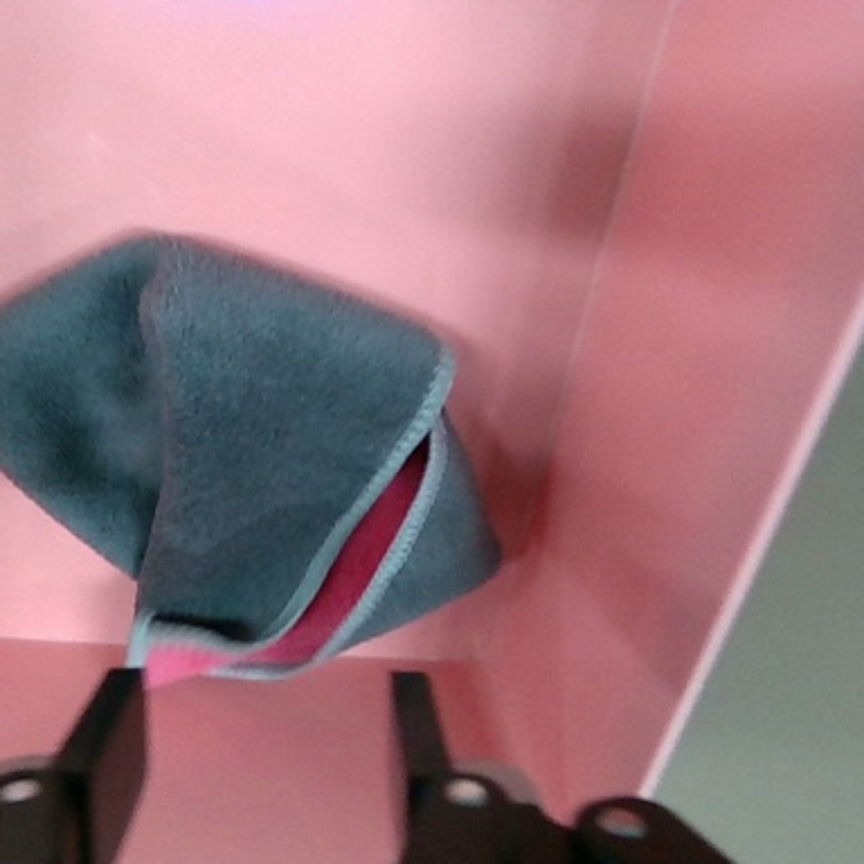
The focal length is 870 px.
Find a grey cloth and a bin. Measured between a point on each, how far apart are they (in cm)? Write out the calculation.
Grey cloth: at (205, 410), depth ≈ 24.0 cm
Bin: at (617, 120), depth ≈ 23.9 cm
Offset in the image plane ≈ 13.9 cm
Depth offset = 24.0 - 23.9 = 0.1 cm
Distance = √(offset in the image plane² + depth offset²) = √(13.9² + 0.1²) = 13.9 cm
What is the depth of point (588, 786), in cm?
25.4
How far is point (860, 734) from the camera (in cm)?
37.0
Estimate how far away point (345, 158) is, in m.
0.24
